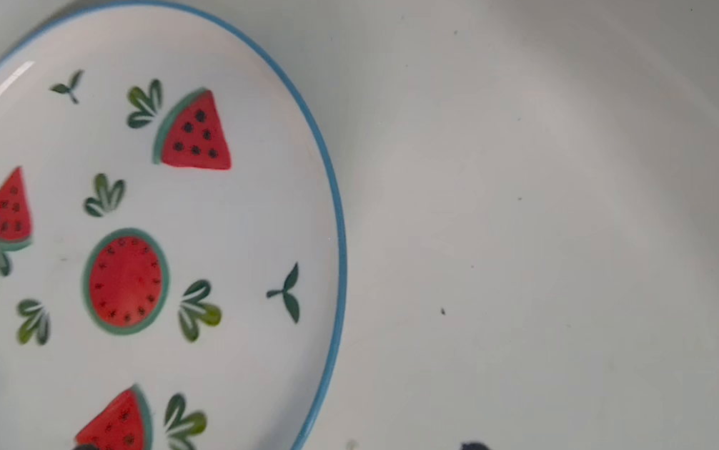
how far away is the glossy round watermelon plate at (120, 284) from point (368, 61)
(in cm) Answer in a sentence.
The vector from point (368, 61) to the glossy round watermelon plate at (120, 284) has a length of 13.7 cm.
How far does the camera sit from the glossy round watermelon plate at (120, 284)? (in cm) Answer in a sentence.
Judging by eye, the glossy round watermelon plate at (120, 284) is 18.4 cm from the camera.
What is the depth value of point (605, 381)? (in cm) Answer in a sentence.
The distance between the lens and point (605, 381) is 19.6 cm.
How far is it from point (605, 381) over to point (409, 402)? (in cm) Answer in a sentence.
The straight-line distance between point (605, 381) and point (409, 402) is 7.0 cm.
From the viewpoint of this shot, is point (544, 222) under 40 cm away?
Yes
What is the distance between point (85, 414) and point (592, 287), measured point to point? (in cm) Answer in a sentence.
As the crow flies, point (85, 414) to point (592, 287) is 20.0 cm.
What's the camera depth reading for point (592, 287)? (in cm) Answer in a sentence.
The camera sees point (592, 287) at a depth of 19.8 cm.
